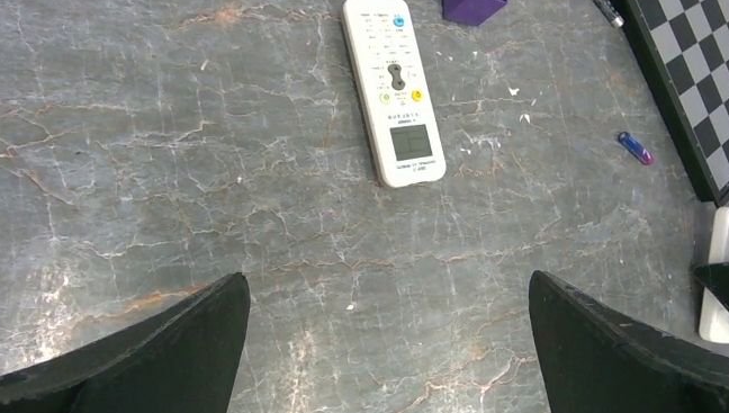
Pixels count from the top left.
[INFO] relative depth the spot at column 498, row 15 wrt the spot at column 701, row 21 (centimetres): -10
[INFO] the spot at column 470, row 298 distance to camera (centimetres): 36
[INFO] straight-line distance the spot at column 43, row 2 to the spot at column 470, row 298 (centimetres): 32
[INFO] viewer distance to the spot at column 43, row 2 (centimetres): 27
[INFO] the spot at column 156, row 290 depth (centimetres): 27
